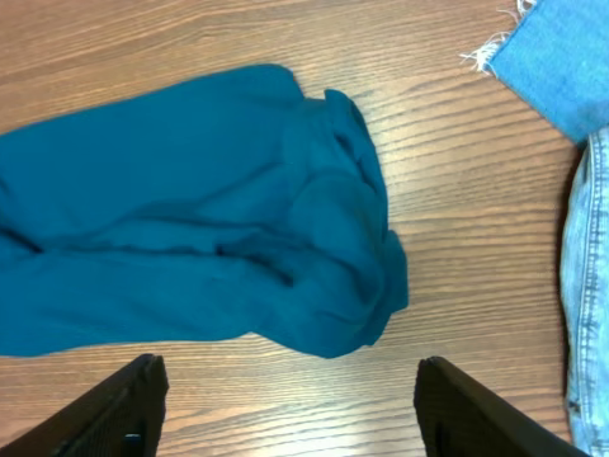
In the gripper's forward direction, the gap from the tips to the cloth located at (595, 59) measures 29 centimeters.
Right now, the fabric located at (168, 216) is 34 centimeters from the gripper tips.
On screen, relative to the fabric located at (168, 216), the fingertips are lower.
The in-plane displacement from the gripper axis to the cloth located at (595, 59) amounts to 25 centimeters to the right and 6 centimeters up.
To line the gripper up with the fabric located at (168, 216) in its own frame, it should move 12 centimeters to the left and 9 centimeters down.
